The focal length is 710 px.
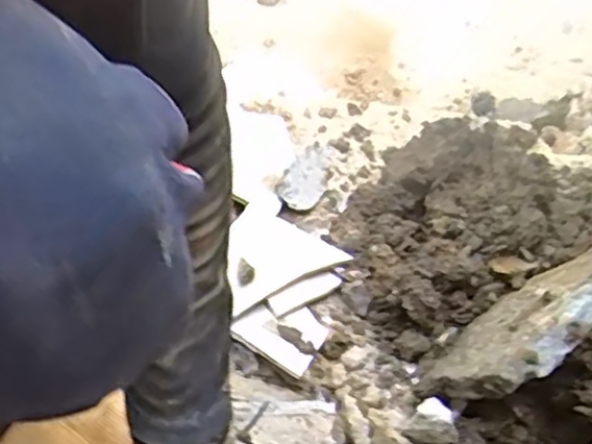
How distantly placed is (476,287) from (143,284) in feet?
1.717

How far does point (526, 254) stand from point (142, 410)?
45.4 centimetres

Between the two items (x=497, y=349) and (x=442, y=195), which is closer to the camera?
(x=497, y=349)

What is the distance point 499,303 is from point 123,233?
54.7cm

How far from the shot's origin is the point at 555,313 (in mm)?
596

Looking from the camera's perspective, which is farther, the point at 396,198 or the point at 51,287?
the point at 396,198

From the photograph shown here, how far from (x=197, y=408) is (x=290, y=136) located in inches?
18.92

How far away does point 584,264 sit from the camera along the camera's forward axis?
642 mm

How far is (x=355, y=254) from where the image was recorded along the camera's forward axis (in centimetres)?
73.0

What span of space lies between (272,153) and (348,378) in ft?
0.895

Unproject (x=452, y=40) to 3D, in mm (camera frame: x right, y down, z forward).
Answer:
(263, -305, 1285)

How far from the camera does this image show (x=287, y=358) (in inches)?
24.22

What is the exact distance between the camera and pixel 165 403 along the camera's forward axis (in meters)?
0.401

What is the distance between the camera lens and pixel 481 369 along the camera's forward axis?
596 millimetres

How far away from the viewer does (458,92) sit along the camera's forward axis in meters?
1.111

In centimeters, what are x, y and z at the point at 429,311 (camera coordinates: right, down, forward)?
(12.0, 8.1, 64.9)

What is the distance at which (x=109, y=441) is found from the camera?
50.6 centimetres

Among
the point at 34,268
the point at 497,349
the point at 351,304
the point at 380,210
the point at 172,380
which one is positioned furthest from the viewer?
the point at 380,210

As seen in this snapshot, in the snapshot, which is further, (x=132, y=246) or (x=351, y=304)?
(x=351, y=304)

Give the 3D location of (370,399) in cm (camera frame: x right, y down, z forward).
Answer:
(6.8, 16.1, 64.1)

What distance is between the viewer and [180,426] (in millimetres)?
408

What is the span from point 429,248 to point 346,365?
0.467ft

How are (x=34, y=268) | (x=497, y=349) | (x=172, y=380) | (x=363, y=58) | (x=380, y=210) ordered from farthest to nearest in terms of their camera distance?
(x=363, y=58) → (x=380, y=210) → (x=497, y=349) → (x=172, y=380) → (x=34, y=268)
